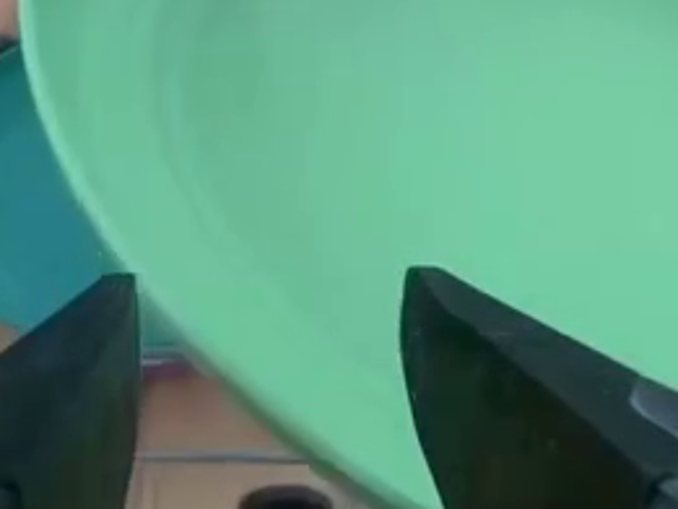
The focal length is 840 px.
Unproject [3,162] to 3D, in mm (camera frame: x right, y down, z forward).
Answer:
(-197, -54, 472)

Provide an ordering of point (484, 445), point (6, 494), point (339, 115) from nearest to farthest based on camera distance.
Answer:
1. point (6, 494)
2. point (484, 445)
3. point (339, 115)

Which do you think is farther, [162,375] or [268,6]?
[162,375]

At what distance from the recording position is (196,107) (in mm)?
198

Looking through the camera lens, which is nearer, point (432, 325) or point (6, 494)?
point (6, 494)

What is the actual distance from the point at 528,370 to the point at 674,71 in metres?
0.19

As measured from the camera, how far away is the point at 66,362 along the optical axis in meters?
0.08

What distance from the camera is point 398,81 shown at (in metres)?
0.23

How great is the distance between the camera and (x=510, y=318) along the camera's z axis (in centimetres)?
9.9

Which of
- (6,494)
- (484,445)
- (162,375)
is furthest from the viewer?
(162,375)

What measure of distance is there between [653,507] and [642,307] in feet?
0.49

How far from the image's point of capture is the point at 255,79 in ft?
0.69

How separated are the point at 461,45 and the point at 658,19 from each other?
0.201 feet

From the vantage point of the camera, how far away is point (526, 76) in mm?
240

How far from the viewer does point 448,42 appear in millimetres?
239

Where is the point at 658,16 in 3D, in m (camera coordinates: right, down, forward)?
(0.091, -0.069, 0.259)

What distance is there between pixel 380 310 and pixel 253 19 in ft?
0.28

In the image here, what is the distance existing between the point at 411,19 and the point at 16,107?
329mm

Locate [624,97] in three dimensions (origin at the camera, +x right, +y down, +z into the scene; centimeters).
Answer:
(7.6, -4.3, 24.3)

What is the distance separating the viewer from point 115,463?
0.315ft

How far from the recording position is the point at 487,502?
3.45 inches

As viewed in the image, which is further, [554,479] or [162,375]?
[162,375]

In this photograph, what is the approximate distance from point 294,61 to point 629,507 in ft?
0.56
